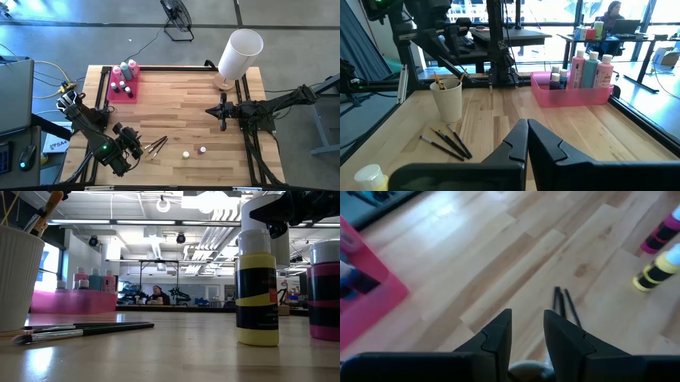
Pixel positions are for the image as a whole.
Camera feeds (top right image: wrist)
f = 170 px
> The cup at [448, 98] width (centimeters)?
6.9
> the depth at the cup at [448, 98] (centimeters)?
45.0
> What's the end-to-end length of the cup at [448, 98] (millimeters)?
125
